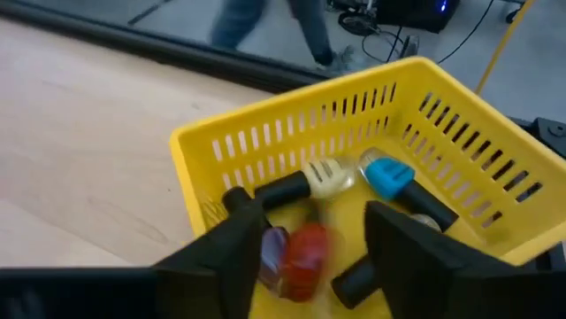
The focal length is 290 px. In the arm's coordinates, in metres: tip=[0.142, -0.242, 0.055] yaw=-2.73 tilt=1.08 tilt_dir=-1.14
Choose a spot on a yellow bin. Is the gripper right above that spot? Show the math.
Yellow bin: at (398, 107)
Spot straight below the gripper: (308, 243)
Error right in the image ≈ 0.063 m
Error up in the image ≈ 0.092 m
Image right, in the arm's axes = (cos(yaw), sin(yaw)) = (cos(-2.73), sin(-2.73)) = (-0.916, -0.400)
Image up, in the arm's axes = (-sin(yaw), cos(yaw)) = (0.400, -0.916)
Move = error right × image right + error up × image up = 0.063 × (-0.916, -0.400) + 0.092 × (0.400, -0.916) = (-0.021, -0.109) m
Target = tip + move = (0.142, -0.242) + (-0.021, -0.109) = (0.121, -0.351) m
Distance to move = √((-0.021)² + (-0.109)²) = 0.111 m
Lined up (within 0.02 m)? 0.111 ≥ 0.02, so no
